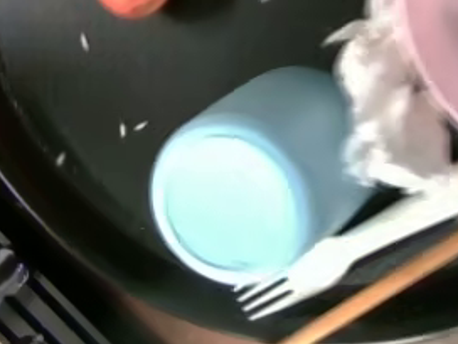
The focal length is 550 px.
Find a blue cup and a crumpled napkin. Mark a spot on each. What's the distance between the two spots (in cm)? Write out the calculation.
Blue cup: pixel (238, 194), depth ≈ 16.7 cm
Crumpled napkin: pixel (398, 118), depth ≈ 18.1 cm
Gap in the image plane ≈ 5.7 cm
Depth gap = 18.1 − 16.7 = 1.4 cm
Distance = √(gap in the image plane² + depth gap²) = √(5.7² + 1.4²) = 5.9 cm
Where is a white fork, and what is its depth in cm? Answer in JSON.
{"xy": [413, 215], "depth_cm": 22.8}
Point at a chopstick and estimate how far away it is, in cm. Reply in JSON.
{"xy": [404, 285], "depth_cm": 24.4}
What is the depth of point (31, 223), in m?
0.298
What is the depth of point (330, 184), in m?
0.180
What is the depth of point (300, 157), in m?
0.168
